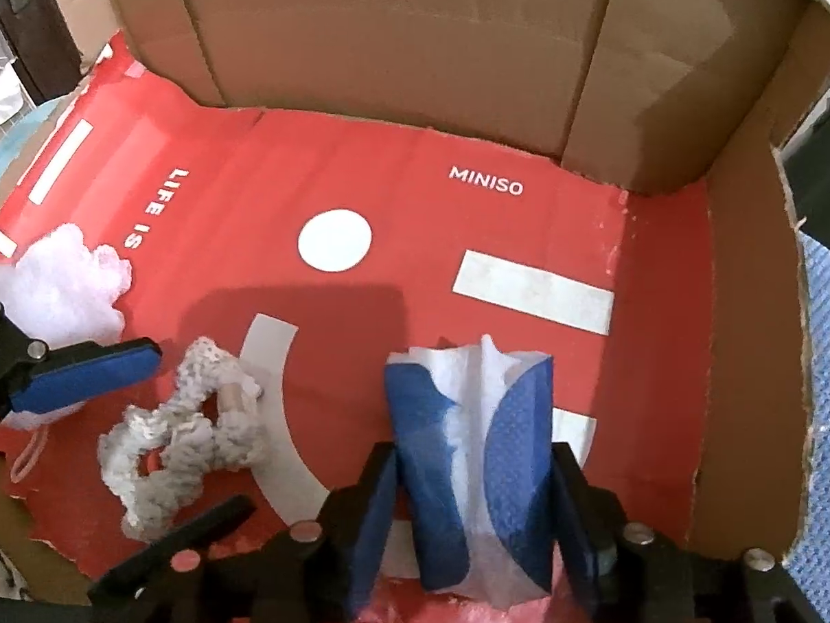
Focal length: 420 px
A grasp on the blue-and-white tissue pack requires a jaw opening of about 1.6 in.
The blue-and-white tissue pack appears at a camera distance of 4.3 in.
